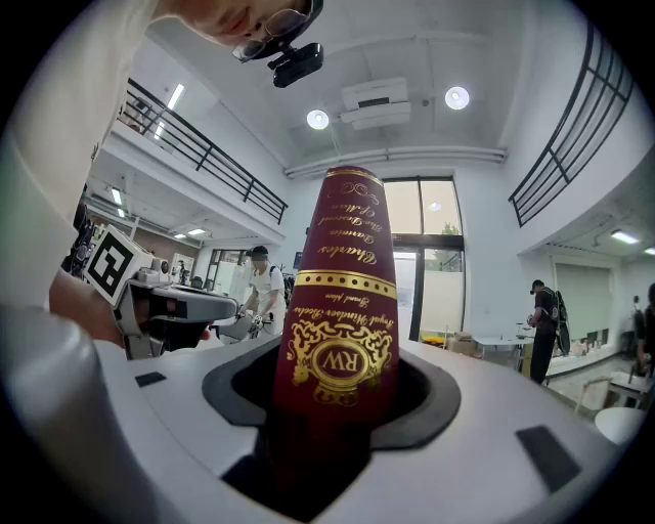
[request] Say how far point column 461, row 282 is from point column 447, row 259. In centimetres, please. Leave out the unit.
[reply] 57
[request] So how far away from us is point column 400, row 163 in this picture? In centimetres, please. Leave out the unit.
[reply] 339
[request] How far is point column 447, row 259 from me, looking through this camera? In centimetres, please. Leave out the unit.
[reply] 284
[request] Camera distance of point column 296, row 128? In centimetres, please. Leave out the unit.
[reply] 378
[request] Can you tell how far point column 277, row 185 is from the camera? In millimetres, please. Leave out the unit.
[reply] 4273
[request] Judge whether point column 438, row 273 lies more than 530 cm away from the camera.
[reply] no
